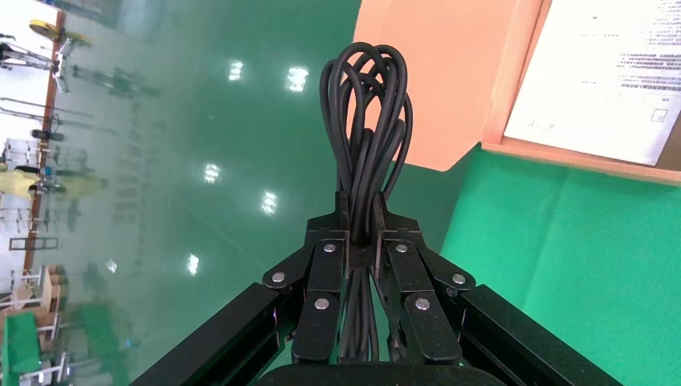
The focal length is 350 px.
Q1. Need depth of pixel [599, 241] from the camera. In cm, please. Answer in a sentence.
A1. The range from the camera to pixel [599, 241] is 35.2 centimetres.

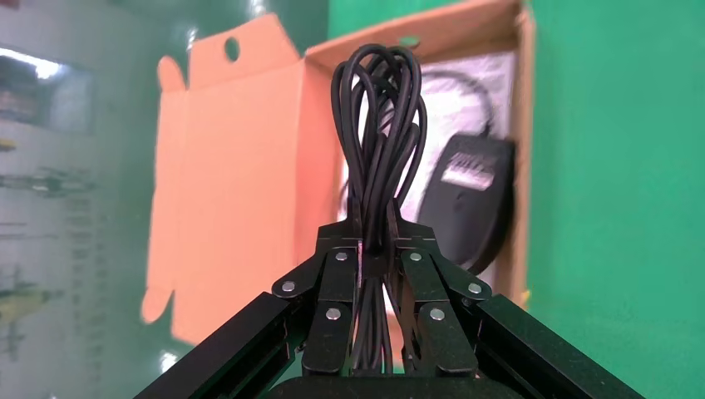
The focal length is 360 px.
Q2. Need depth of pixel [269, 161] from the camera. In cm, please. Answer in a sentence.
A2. The range from the camera to pixel [269, 161] is 32.2 centimetres.

